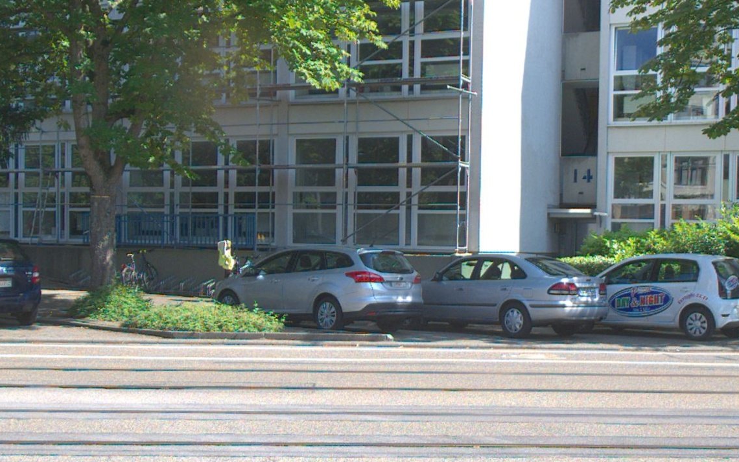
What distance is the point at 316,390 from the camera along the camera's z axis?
11.1 metres

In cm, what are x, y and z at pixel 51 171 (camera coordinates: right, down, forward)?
(-1016, -181, 3390)

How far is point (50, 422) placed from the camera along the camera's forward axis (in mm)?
8973

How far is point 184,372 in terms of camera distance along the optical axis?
1249cm

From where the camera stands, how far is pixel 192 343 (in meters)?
16.4

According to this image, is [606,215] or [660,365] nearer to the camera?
[660,365]

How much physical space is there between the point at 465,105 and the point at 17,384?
16935 millimetres

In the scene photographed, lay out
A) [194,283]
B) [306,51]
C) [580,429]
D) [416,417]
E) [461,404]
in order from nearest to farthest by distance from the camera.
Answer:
[580,429] < [416,417] < [461,404] < [306,51] < [194,283]

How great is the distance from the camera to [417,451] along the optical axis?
787cm

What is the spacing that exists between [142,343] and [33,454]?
8797 millimetres

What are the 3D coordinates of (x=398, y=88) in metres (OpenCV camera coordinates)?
(0.75, -3.49, 27.05)

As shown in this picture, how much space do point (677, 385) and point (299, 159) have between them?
60.2 ft

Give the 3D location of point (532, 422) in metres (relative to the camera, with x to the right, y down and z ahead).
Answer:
(1.45, 1.61, 9.20)

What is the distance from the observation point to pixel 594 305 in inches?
709

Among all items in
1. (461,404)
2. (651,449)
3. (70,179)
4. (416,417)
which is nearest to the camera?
(651,449)

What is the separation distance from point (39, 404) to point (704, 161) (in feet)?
94.3

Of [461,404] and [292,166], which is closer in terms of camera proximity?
[461,404]

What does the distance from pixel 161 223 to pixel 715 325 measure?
15735 mm

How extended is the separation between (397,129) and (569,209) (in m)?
8.81

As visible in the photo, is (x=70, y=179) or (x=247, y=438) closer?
(x=247, y=438)

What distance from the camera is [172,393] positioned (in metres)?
10.7

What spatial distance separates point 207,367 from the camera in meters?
13.1

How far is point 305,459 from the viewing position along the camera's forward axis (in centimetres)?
759
